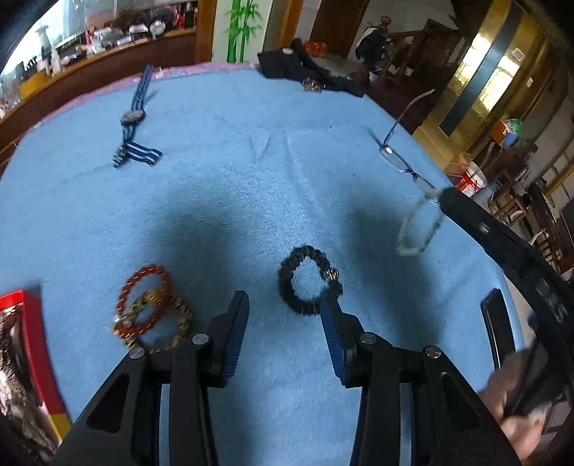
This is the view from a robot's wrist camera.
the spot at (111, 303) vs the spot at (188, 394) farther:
The spot at (111, 303)
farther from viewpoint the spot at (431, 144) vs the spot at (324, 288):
The spot at (431, 144)
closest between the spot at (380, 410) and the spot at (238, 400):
The spot at (380, 410)
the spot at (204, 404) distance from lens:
4.8 centimeters
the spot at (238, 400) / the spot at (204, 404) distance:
10.5 centimeters
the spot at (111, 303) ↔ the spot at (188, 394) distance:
14.5 centimeters
